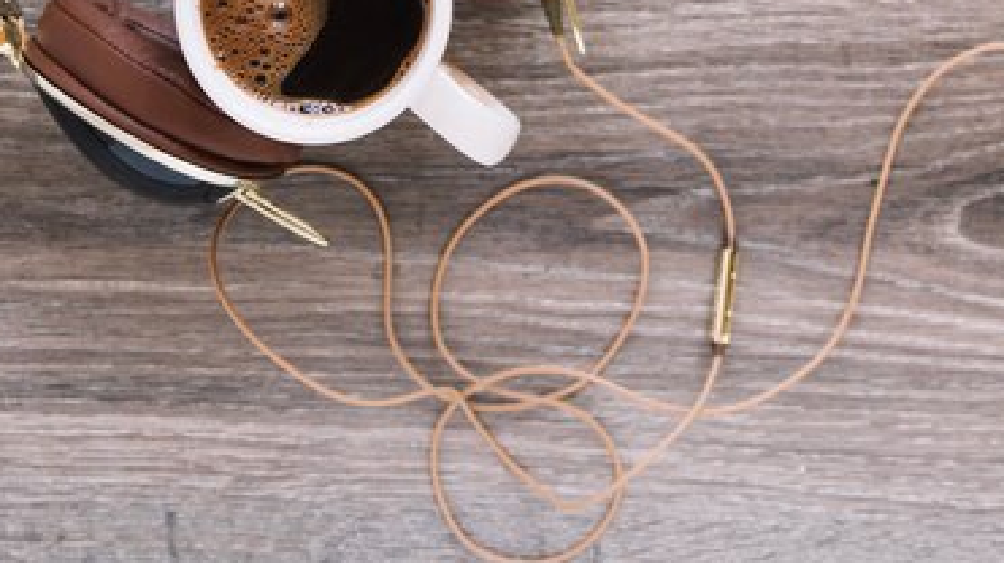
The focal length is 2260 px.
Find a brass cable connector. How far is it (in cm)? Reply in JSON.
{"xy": [723, 299], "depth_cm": 67.0}
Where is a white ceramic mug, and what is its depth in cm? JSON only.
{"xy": [393, 98], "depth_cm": 60.7}
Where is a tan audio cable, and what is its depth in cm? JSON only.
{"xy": [575, 380], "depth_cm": 67.4}
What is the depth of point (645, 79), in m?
0.669
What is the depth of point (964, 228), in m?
0.677
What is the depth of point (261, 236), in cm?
66.9
